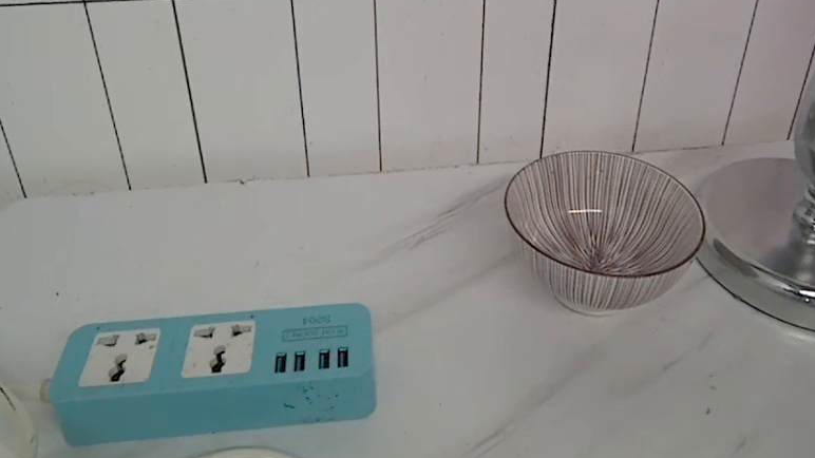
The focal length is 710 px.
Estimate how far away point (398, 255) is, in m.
0.46
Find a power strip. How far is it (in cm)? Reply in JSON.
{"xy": [226, 371], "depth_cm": 34.5}
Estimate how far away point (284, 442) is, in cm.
34.8
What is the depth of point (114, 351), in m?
0.35
